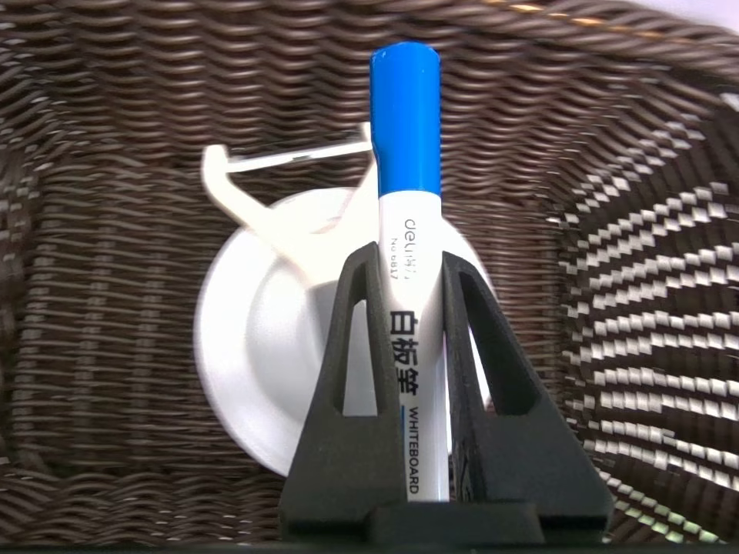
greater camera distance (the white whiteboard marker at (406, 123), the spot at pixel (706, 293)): spot at pixel (706, 293)
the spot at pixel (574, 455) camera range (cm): 9.5
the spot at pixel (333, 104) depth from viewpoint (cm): 18.3
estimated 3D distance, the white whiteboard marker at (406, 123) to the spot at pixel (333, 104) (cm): 4.7
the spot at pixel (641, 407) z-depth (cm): 19.3
